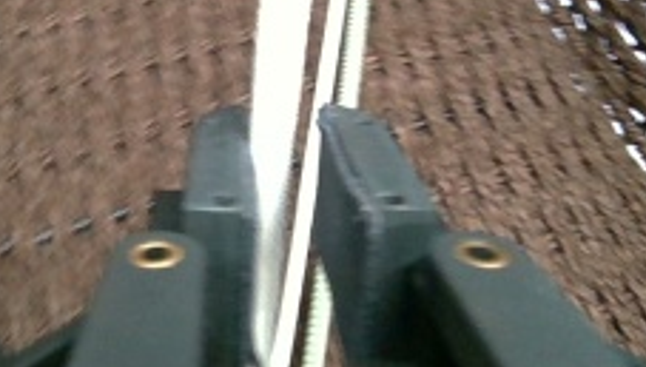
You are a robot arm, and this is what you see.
<question>I'd like the distance from the camera to pixel (408, 339). [centimeters] A rough figure will do. Leave out the unit.</question>
<answer>8</answer>
<question>Say which is more distant from the camera: pixel (135, 223) or pixel (536, 217).</question>
<answer>pixel (536, 217)</answer>
<question>the depth at pixel (516, 183) in centimeters? A rough figure will do. Leave out the unit.</question>
<answer>23</answer>
<question>camera to pixel (470, 115) distance pls
[centimeters] A rough figure will do. Leave out the unit.</question>
<answer>23</answer>
<question>Distance of pixel (18, 115) from the lens in centimeters? A rough figure will do. Leave out the unit.</question>
<answer>19</answer>
<question>Give me the range from the camera to pixel (559, 234). [centimeters] A rough figure will do. Leave out the unit.</question>
<answer>22</answer>
